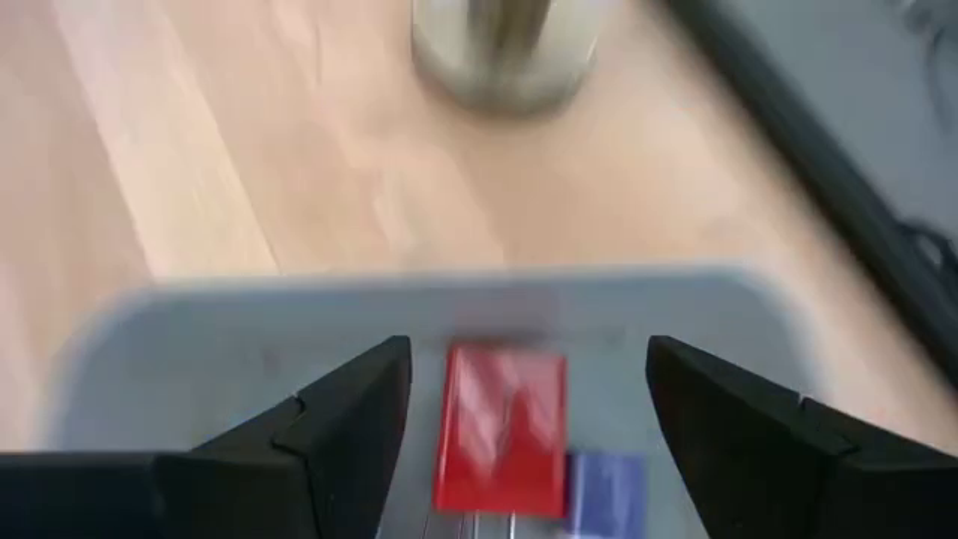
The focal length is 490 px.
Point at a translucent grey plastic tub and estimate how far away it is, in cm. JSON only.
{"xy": [195, 357], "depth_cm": 19.1}
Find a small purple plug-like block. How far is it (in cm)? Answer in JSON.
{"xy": [606, 476], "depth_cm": 17.0}
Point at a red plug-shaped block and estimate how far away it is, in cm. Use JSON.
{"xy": [500, 458], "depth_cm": 15.2}
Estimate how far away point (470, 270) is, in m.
0.220
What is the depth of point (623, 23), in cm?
28.4
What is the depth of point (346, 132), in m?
0.236
